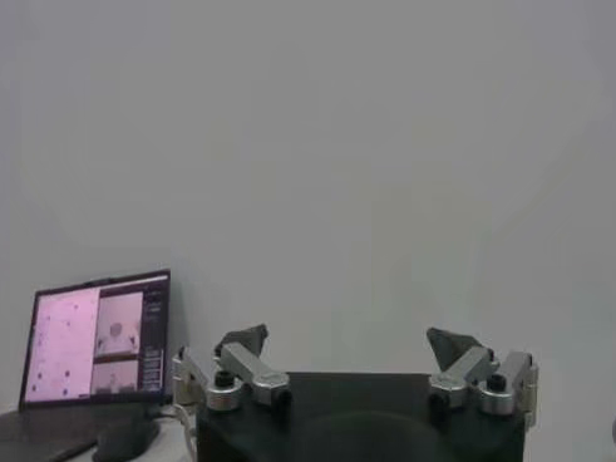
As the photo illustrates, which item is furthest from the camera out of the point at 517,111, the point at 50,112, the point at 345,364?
the point at 50,112

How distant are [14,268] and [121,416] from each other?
58.0 cm

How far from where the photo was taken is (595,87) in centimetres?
59.2

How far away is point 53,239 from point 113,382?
407 mm

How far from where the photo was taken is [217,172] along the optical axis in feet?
2.82

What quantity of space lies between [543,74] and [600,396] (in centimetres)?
49.0

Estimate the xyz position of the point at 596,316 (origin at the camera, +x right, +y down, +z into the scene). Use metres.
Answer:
(0.423, 0.126, 0.574)

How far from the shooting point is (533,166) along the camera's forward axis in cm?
62.0

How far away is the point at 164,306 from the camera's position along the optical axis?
0.84 metres

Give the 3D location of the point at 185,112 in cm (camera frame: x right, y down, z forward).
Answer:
(-26.2, -25.3, 89.9)

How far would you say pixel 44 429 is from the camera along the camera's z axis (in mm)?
712

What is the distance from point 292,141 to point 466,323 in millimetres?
451

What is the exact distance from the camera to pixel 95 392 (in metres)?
0.84

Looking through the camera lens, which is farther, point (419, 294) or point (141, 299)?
point (141, 299)

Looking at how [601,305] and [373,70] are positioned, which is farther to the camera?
[373,70]

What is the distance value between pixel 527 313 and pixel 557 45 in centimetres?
41.7

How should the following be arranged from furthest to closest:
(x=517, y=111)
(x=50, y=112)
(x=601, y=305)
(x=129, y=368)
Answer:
(x=50, y=112) > (x=129, y=368) > (x=517, y=111) > (x=601, y=305)

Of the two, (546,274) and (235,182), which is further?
(235,182)

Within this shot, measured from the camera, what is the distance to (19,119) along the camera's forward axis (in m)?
1.08

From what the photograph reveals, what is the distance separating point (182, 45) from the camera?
90.9cm

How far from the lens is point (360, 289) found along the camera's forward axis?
2.370 feet

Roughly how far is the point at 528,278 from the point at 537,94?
0.942 feet

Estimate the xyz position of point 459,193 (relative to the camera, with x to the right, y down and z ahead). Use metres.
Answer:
(0.249, -0.061, 0.663)
